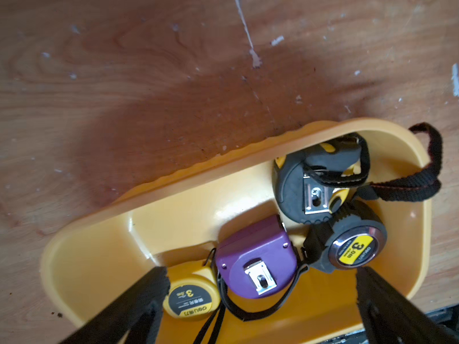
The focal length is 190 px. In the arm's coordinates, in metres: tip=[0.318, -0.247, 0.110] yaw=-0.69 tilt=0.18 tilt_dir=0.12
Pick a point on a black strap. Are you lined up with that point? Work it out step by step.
Black strap: at (415, 188)
Spot straight below the gripper: (245, 190)
Offset right in the image ≈ 0.099 m
Offset up in the image ≈ 0.029 m
Image right, in the arm's axes = (cos(yaw), sin(yaw)) = (cos(-0.69), sin(-0.69)) = (0.771, -0.637)
Image up, in the arm's axes = (-sin(yaw), cos(yaw)) = (0.637, 0.771)
Move = offset right × image right + offset up × image up = 0.099 × (0.771, -0.637) + 0.029 × (0.637, 0.771) = (0.095, -0.041) m
Goal = tip + move = (0.318, -0.247) + (0.095, -0.041) = (0.413, -0.288) m
Distance to move = √(0.095² + (-0.041)²) = 0.103 m
Lined up (within 0.02 m)? 0.103 ≥ 0.02, so no
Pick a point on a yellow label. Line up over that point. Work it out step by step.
Yellow label: at (363, 240)
Spot straight below the gripper: (245, 190)
Offset right in the image ≈ 0.095 m
Offset up in the image ≈ -0.028 m
Image right, in the arm's axes = (cos(yaw), sin(yaw)) = (cos(-0.69), sin(-0.69)) = (0.771, -0.637)
Image up, in the arm's axes = (-sin(yaw), cos(yaw)) = (0.637, 0.771)
Move = offset right × image right + offset up × image up = 0.095 × (0.771, -0.637) + (-0.028) × (0.637, 0.771) = (0.055, -0.082) m
Goal = tip + move = (0.318, -0.247) + (0.055, -0.082) = (0.373, -0.329) m
Distance to move = √(0.055² + (-0.082)²) = 0.099 m
Lined up already (within 0.02 m)? 0.099 ≥ 0.02, so no
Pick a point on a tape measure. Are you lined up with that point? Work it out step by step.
Tape measure: at (191, 300)
Spot straight below the gripper: (245, 190)
Offset right in the image ≈ -0.055 m
Offset up in the image ≈ -0.093 m
Image right, in the arm's axes = (cos(yaw), sin(yaw)) = (cos(-0.69), sin(-0.69)) = (0.771, -0.637)
Image up, in the arm's axes = (-sin(yaw), cos(yaw)) = (0.637, 0.771)
Move = offset right × image right + offset up × image up = -0.055 × (0.771, -0.637) + (-0.093) × (0.637, 0.771) = (-0.102, -0.037) m
Goal = tip + move = (0.318, -0.247) + (-0.102, -0.037) = (0.216, -0.284) m
Distance to move = √((-0.102)² + (-0.037)²) = 0.109 m
Lined up (within 0.02 m)? 0.109 ≥ 0.02, so no
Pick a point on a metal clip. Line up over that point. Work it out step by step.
Metal clip: at (256, 270)
Spot straight below the gripper: (245, 190)
Offset right in the image ≈ 0.006 m
Offset up in the image ≈ -0.060 m
Image right, in the arm's axes = (cos(yaw), sin(yaw)) = (cos(-0.69), sin(-0.69)) = (0.771, -0.637)
Image up, in the arm's axes = (-sin(yaw), cos(yaw)) = (0.637, 0.771)
Move = offset right × image right + offset up × image up = 0.006 × (0.771, -0.637) + (-0.060) × (0.637, 0.771) = (-0.034, -0.050) m
Goal = tip + move = (0.318, -0.247) + (-0.034, -0.050) = (0.284, -0.297) m
Distance to move = √((-0.034)² + (-0.050)²) = 0.060 m
Lined up already (within 0.02 m)? 0.060 ≥ 0.02, so no
